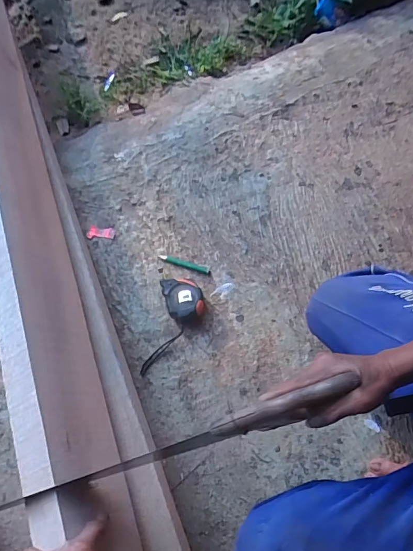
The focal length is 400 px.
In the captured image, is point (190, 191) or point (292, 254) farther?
point (190, 191)

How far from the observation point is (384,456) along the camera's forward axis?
63.1 cm

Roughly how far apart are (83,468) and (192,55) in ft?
3.412

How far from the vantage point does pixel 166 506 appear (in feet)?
1.795

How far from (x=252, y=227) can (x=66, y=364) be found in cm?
45.2

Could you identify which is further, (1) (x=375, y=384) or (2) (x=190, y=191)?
(2) (x=190, y=191)

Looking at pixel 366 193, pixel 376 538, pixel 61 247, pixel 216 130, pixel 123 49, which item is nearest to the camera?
pixel 376 538

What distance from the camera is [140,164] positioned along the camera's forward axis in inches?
37.15

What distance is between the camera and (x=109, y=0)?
130.7 cm

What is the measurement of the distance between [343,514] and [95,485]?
33.1cm

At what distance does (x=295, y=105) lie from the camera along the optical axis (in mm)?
961

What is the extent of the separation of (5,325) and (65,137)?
647 millimetres

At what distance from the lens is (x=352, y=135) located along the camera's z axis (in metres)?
0.915

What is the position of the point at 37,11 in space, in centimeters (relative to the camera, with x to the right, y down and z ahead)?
(-46.0, -71.1, 133.7)

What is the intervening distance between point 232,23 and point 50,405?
107.8 centimetres

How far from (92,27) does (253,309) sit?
0.963 meters

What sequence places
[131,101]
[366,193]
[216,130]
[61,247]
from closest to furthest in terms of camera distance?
[61,247], [366,193], [216,130], [131,101]

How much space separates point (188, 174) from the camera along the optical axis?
91.9cm

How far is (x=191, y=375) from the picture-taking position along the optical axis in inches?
29.33

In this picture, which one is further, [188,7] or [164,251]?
[188,7]

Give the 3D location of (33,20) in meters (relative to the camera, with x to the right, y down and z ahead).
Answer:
(-0.467, -0.679, 1.322)

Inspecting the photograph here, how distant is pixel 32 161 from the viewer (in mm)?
843

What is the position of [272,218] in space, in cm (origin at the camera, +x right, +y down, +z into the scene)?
(14.0, -11.0, 85.9)
